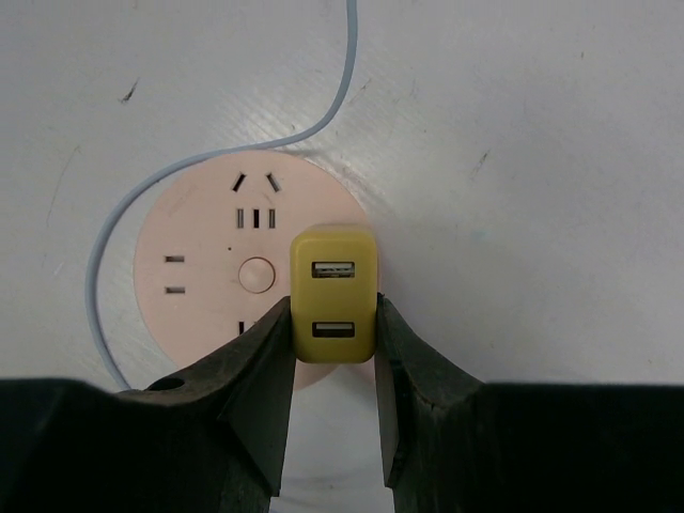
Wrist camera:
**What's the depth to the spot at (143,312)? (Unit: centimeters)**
15.9 centimeters

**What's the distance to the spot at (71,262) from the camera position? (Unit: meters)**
0.176 meters

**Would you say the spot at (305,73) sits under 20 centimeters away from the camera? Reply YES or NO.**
YES

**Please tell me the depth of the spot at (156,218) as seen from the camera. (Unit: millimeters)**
155 millimeters

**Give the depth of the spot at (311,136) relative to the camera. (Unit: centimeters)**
17.4 centimeters

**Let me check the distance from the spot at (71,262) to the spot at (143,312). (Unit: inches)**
1.9 inches

